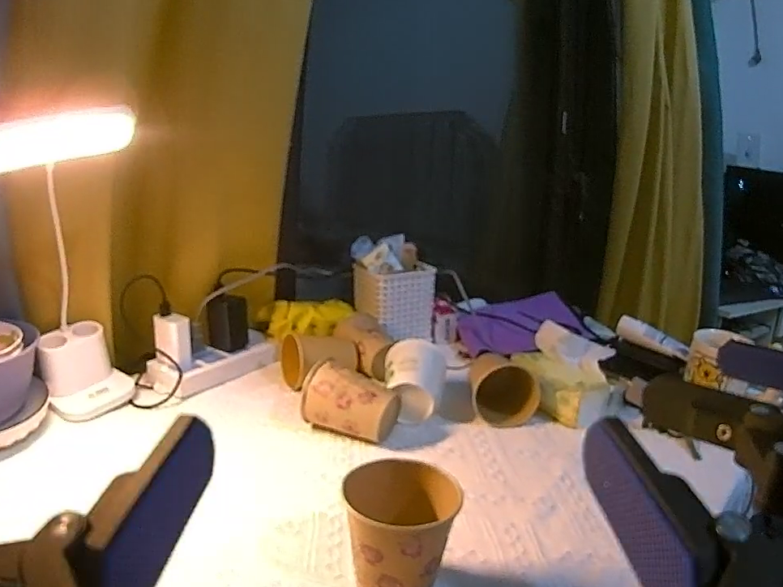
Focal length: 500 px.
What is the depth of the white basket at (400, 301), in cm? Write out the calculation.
Real size: about 11.8 cm
Opposite edges: (354, 302), (433, 301)
Size in pixels = sqrt((433 - 354)^2 + (302 - 301)^2) = 79 px
Distance from the camera = focal length * real size / size in pixels = 500 * 11.8 / 79 = 74.7 cm
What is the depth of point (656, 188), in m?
1.136
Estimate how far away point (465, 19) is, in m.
1.071
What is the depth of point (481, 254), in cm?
127.2
